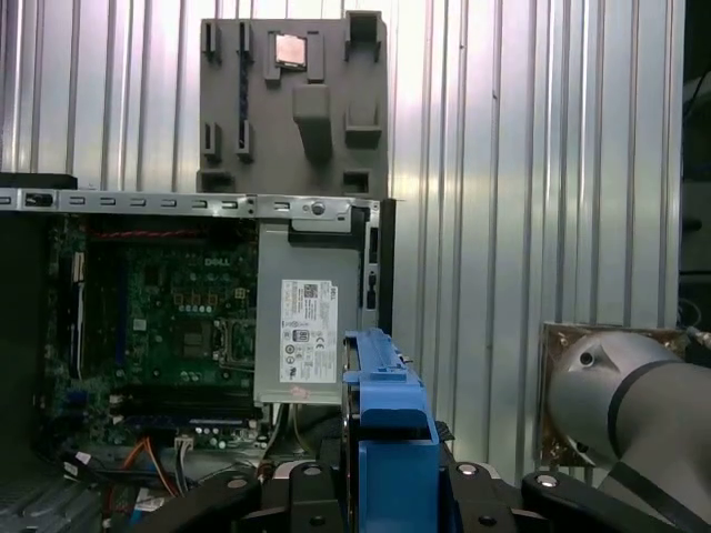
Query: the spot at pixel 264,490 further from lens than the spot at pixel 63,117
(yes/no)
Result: No
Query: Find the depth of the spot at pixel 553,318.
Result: Around 500 millimeters
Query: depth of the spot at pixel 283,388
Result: Around 333 millimeters
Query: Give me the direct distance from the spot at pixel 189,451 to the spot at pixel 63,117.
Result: Around 398 millimeters
